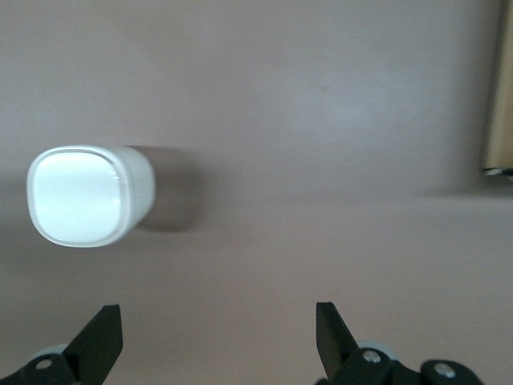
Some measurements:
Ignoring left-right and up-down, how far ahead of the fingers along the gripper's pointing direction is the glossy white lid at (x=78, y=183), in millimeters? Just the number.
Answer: 255
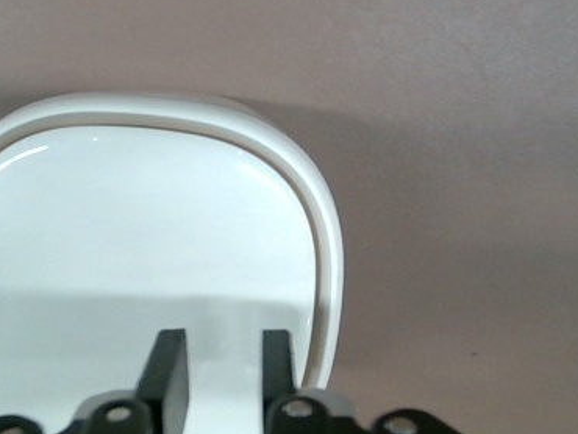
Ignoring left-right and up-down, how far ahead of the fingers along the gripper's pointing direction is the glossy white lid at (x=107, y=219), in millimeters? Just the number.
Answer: 28
